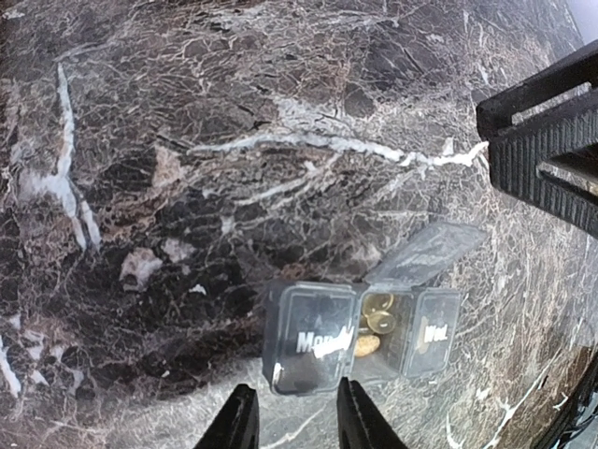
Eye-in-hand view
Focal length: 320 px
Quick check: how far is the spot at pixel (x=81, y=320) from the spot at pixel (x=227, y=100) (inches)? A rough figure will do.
About 4 in apart.
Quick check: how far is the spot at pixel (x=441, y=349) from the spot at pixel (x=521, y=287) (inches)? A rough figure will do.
About 5 in apart.
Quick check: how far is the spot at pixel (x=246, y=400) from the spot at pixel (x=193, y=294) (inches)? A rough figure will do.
About 2 in apart.
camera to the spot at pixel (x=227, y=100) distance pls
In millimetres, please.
Looks like 113 mm.
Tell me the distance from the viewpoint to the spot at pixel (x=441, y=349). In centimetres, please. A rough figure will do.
The depth is 12 cm.
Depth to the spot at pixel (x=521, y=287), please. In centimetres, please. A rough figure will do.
Its depth is about 19 cm.
